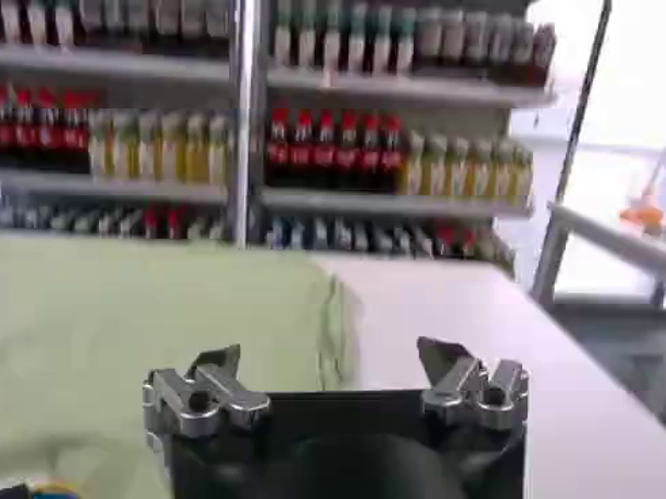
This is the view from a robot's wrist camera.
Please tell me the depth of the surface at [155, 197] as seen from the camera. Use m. 1.58
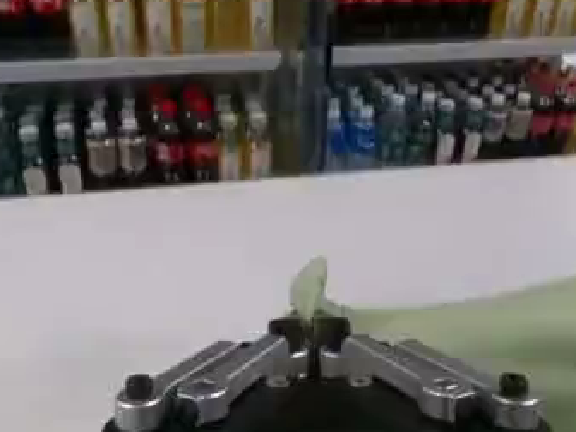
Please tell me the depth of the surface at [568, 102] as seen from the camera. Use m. 1.48
